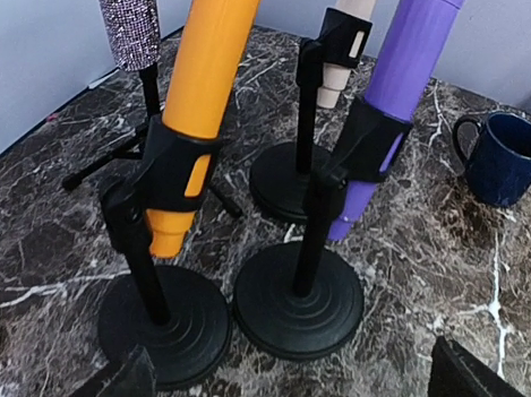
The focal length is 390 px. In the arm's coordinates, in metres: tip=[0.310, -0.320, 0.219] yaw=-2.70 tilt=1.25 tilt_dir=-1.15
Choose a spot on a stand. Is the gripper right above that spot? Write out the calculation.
Stand: pixel (281, 170)
Spot straight below the gripper: below the image
Error right in the image ~ 0.007 m
Error up in the image ~ 0.269 m
Image right, in the arm's axes = (cos(yaw), sin(yaw)) = (cos(-2.70), sin(-2.70)) = (-0.904, -0.427)
Image up, in the arm's axes = (-sin(yaw), cos(yaw)) = (0.427, -0.904)
Move = error right * image right + error up * image up = 0.007 * (-0.904, -0.427) + 0.269 * (0.427, -0.904) = (0.109, -0.246) m
Target = tip + move = (0.310, -0.320) + (0.109, -0.246) = (0.419, -0.566) m
Length of the move = sqrt(0.109**2 + (-0.246)**2) = 0.269 m
Lined up (within 0.02 m)? 0.269 >= 0.02, so no
